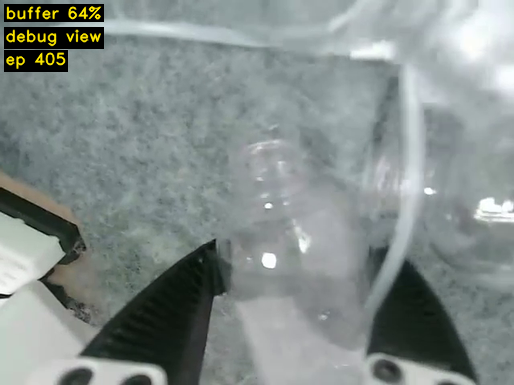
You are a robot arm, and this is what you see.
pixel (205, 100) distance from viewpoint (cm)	11.5
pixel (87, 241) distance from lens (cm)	15.5
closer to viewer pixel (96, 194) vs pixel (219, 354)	pixel (96, 194)
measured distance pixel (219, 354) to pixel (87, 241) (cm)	8.3
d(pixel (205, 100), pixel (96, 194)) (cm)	6.1
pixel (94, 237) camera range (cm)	15.3
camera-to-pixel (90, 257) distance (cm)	16.0
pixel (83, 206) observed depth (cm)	14.5
